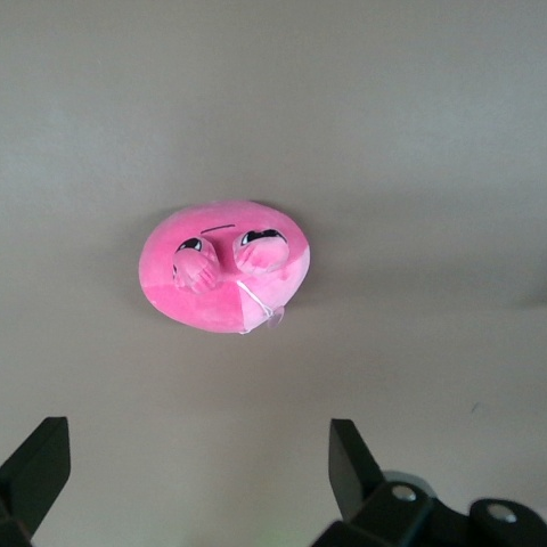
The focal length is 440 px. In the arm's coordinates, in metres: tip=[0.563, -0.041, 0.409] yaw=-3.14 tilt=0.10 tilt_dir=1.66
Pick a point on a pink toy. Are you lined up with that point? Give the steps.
Pink toy: at (225, 264)
Going straight down, the gripper lands at: (213, 288)
Gap right in the image ≈ 0.011 m
Gap up in the image ≈ 0.024 m
Image right, in the arm's axes = (cos(yaw), sin(yaw)) = (cos(-3.14), sin(-3.14)) = (-1.000, -0.002)
Image up, in the arm's axes = (-sin(yaw), cos(yaw)) = (0.002, -1.000)
Move = gap right × image right + gap up × image up = 0.011 × (-1.000, -0.002) + 0.024 × (0.002, -1.000) = (-0.011, -0.024) m
Target = tip + move = (0.563, -0.041) + (-0.011, -0.024) = (0.552, -0.065) m
Length of the move = √((-0.011)² + (-0.024)²) = 0.026 m
Lined up (within 0.02 m)? 0.026 ≥ 0.02, so no
